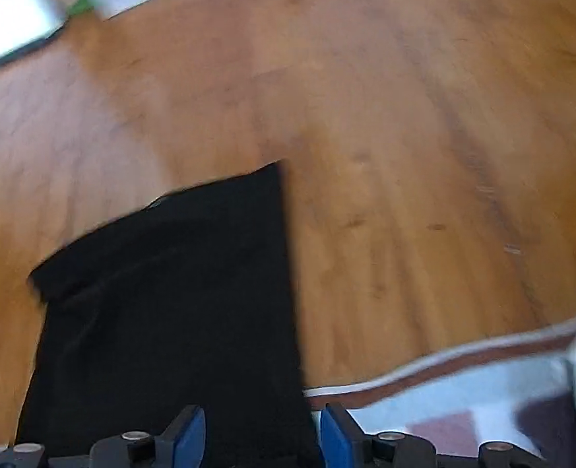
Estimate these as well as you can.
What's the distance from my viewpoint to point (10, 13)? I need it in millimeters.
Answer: 1091 millimeters
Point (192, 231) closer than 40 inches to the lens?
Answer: yes
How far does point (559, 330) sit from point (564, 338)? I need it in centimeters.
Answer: 1.1 centimeters
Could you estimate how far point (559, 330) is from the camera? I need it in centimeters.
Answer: 46.4 centimeters
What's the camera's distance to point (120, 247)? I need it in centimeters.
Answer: 66.1 centimeters
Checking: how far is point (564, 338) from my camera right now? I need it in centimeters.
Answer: 45.8 centimeters
